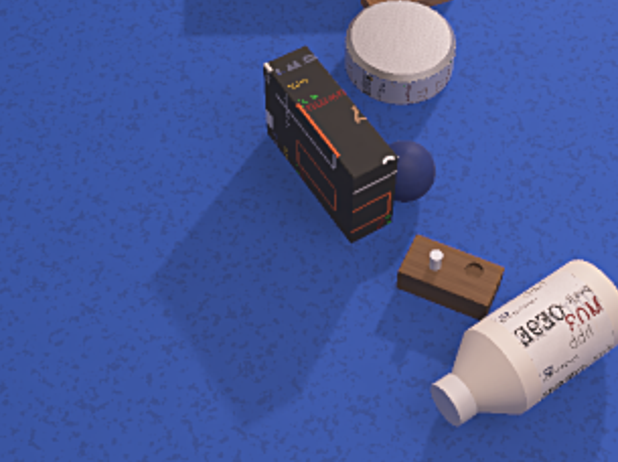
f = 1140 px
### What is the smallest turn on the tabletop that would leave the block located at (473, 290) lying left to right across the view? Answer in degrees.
25 deg

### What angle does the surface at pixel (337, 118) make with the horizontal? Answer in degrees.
0 deg

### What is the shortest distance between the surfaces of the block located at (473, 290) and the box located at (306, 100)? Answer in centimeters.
2.8 cm

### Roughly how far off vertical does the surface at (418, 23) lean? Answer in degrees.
90 deg

